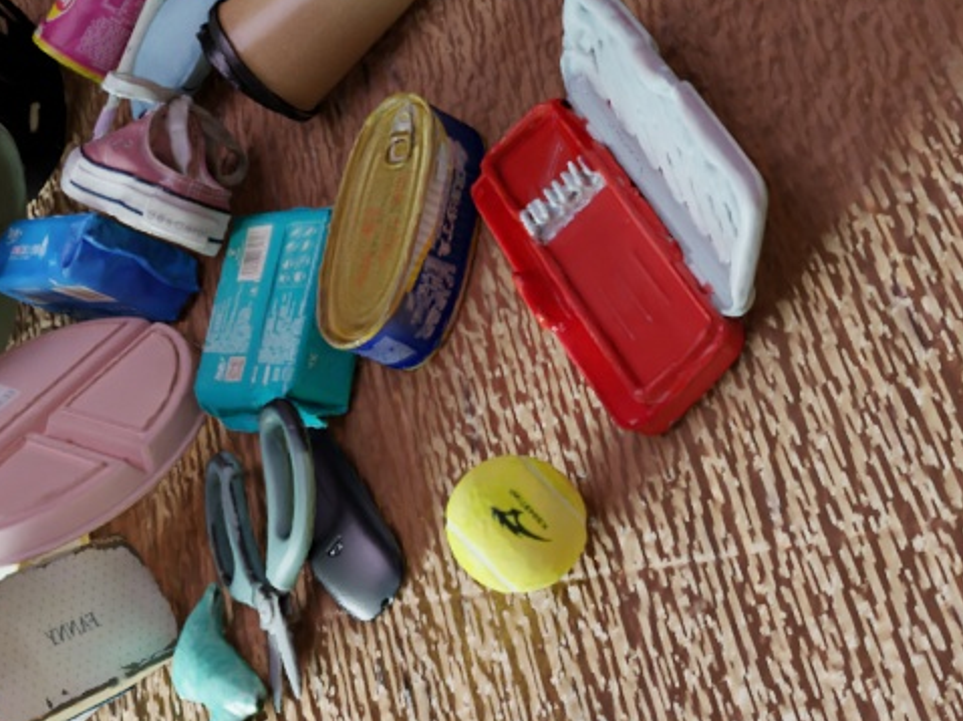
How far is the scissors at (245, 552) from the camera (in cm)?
100.9
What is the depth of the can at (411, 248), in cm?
101.5
